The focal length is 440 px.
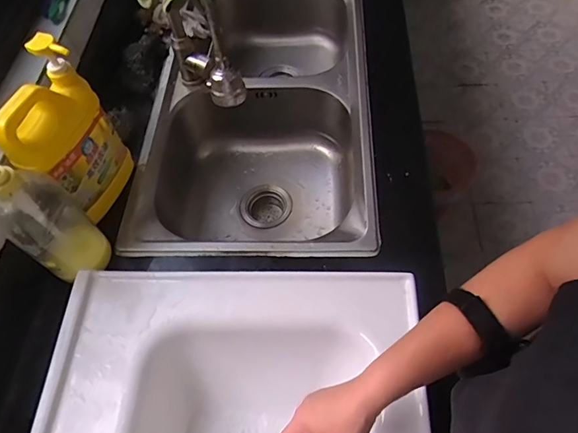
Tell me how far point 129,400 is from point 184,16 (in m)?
0.769

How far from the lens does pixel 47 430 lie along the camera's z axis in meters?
0.528

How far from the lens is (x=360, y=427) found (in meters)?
0.394

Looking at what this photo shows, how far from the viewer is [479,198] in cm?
158.9

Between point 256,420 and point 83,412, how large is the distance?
23.4 centimetres

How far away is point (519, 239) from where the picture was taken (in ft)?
5.221

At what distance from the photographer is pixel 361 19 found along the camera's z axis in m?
0.952

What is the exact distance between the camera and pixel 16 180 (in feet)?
1.686

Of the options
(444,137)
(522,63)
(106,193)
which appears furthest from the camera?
(522,63)

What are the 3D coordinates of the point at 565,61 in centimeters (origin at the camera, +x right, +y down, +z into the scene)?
(139.3, -77.9, 218.0)

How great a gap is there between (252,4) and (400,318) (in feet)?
2.872

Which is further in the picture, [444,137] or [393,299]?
[444,137]

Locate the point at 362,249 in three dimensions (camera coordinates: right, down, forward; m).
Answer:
(0.111, 0.050, 0.653)

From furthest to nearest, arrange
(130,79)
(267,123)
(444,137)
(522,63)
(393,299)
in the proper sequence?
(522,63) → (444,137) → (267,123) → (130,79) → (393,299)

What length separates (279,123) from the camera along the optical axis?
953 millimetres

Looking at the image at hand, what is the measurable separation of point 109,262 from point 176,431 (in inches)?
10.49

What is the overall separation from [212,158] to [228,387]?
1.620 feet

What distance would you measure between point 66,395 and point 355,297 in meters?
0.388

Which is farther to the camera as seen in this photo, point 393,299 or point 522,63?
point 522,63

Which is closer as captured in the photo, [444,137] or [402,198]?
[402,198]

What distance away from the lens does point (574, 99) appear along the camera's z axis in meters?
1.958

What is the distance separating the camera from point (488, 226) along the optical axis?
5.243 feet

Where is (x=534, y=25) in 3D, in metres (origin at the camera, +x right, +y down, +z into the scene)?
(1.302, -1.012, 2.299)
